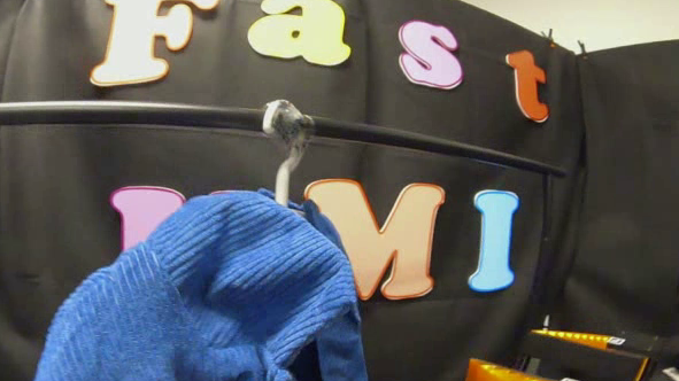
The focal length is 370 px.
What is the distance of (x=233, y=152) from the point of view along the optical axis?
69.0cm

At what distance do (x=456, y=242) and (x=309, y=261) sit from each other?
72.8 cm

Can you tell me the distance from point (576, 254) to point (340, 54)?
2.726 ft

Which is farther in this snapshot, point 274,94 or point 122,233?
point 274,94

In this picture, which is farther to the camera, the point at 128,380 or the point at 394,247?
the point at 394,247

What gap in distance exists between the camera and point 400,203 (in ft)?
2.561

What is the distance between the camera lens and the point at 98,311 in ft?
0.382

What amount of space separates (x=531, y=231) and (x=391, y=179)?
0.421 meters

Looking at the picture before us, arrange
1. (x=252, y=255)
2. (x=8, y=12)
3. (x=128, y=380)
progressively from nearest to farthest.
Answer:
(x=128, y=380)
(x=252, y=255)
(x=8, y=12)

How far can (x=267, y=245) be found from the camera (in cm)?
16.3

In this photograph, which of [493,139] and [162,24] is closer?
[162,24]

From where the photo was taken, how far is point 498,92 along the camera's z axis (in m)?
0.946

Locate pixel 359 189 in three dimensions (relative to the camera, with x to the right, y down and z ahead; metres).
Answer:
(0.040, -0.002, 0.746)

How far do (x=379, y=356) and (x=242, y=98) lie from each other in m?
0.688

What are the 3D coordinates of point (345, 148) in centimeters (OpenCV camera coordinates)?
(1.3, -9.8, 75.5)

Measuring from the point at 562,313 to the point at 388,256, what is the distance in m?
0.586

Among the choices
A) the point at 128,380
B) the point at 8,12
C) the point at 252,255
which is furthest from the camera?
the point at 8,12

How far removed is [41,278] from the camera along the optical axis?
1.720 ft

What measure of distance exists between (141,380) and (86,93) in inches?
29.14

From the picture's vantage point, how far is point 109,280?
0.422 feet

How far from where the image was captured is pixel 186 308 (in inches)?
5.62

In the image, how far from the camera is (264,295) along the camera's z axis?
152mm

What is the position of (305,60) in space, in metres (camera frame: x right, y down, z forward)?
(-0.064, -0.326, 0.760)
